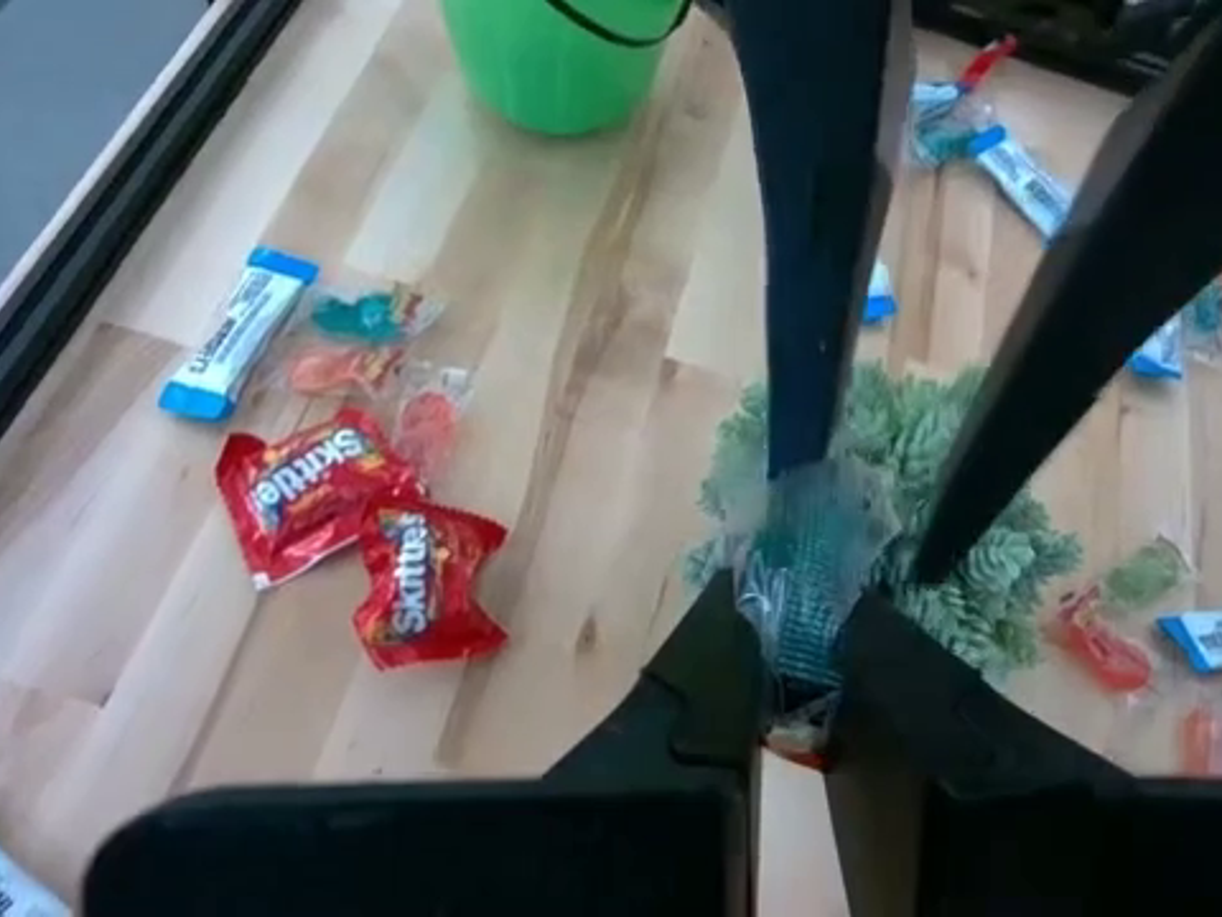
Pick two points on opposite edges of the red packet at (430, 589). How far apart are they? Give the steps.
True size: about 6.9 cm
Endpoints: (430, 503), (430, 661)
Size in pixels = 661 - 503 = 158 px
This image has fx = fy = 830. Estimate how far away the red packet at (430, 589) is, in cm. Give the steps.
Distance from the camera = focal length * true size / size in pixels = 830 * 6.9 / 158 = 36.2 cm
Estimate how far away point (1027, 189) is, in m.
0.523
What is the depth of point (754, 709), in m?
0.070
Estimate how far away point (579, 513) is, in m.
0.399
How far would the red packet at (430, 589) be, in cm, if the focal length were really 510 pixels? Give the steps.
Distance from the camera = focal length * true size / size in pixels = 510 * 6.9 / 158 = 22.3 cm
